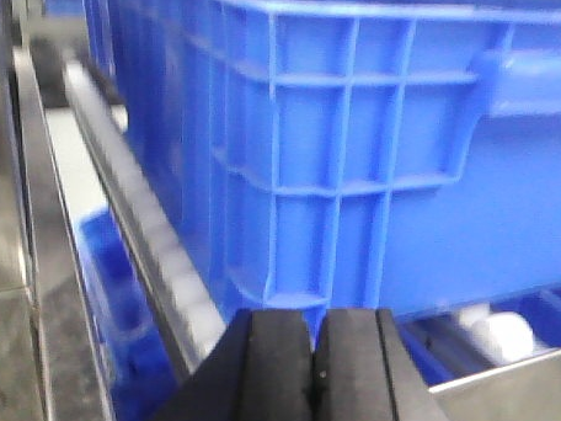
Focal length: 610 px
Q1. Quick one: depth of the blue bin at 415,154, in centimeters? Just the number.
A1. 28.2

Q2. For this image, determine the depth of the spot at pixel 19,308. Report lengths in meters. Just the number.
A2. 0.298

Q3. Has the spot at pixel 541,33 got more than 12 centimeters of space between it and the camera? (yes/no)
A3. Yes

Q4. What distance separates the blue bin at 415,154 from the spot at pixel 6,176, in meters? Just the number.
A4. 0.179

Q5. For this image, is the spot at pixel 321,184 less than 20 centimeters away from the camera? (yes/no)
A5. No

